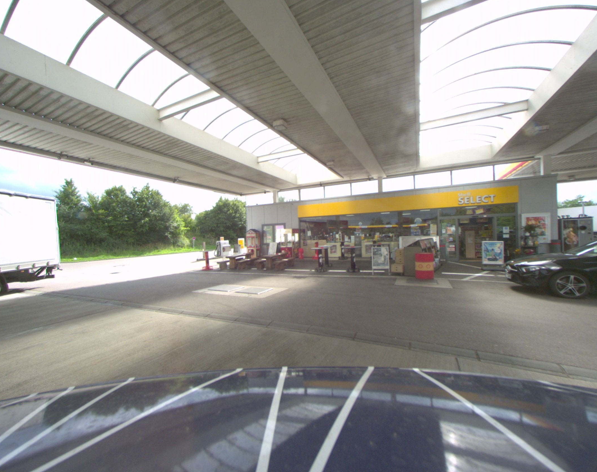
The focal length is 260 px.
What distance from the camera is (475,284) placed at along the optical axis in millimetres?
8744

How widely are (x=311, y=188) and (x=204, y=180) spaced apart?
6.99 m

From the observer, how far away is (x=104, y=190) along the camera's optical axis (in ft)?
94.3

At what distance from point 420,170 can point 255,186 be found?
31.2 feet

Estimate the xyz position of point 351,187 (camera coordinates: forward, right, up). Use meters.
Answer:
(16.40, 3.29, 3.07)

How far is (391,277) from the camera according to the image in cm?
1002

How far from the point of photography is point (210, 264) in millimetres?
17941

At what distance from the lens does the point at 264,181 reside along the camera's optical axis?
1511 cm

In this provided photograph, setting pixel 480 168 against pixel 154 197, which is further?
pixel 154 197

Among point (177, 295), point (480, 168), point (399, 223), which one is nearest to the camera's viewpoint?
point (177, 295)

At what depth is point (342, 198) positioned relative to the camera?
1612 centimetres

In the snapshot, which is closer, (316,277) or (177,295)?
(177,295)

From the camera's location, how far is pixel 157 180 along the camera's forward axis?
523 inches

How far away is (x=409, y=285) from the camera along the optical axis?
334 inches

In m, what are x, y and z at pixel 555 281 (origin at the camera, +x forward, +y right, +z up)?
(6.43, 6.11, -1.09)

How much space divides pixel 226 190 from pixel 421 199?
477 inches

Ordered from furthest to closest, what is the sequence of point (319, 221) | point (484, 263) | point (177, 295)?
1. point (319, 221)
2. point (484, 263)
3. point (177, 295)

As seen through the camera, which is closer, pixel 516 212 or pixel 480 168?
pixel 516 212

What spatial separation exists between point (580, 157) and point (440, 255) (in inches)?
331

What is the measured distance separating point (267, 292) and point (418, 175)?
11372 mm

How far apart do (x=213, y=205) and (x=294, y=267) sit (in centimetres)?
3255

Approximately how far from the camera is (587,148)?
37.4 ft

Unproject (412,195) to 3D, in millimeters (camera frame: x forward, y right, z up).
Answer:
(14537, 6264, 2218)
